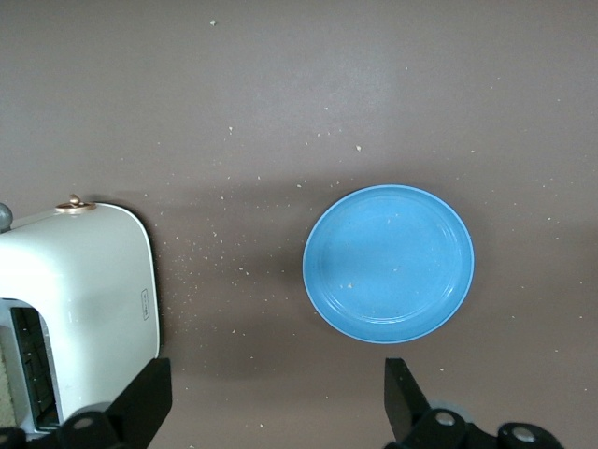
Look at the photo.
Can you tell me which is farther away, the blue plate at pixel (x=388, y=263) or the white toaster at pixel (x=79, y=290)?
The blue plate.
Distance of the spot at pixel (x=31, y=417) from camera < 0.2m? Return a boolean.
False
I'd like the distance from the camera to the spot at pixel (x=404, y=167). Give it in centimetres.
~42.0cm.
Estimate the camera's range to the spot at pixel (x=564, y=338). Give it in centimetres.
~46.3cm.
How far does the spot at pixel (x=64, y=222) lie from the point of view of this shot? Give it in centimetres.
~35.5cm.
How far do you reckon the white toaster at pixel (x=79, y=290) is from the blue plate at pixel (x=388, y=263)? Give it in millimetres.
~326mm.
